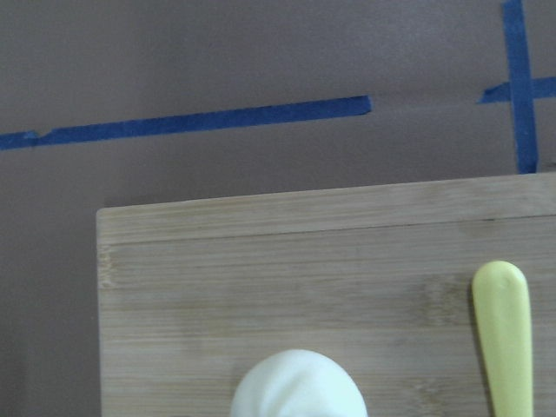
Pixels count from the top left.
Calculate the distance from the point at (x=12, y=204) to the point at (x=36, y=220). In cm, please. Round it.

Close to 2 cm.

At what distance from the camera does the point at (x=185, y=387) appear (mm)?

Maybe 198 mm.

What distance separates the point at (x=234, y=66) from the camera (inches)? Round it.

It's 9 in away.

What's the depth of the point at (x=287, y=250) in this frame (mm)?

195 mm, roughly.

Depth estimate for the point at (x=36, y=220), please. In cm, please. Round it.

The point at (x=36, y=220) sits about 23 cm away.

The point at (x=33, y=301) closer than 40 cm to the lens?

yes

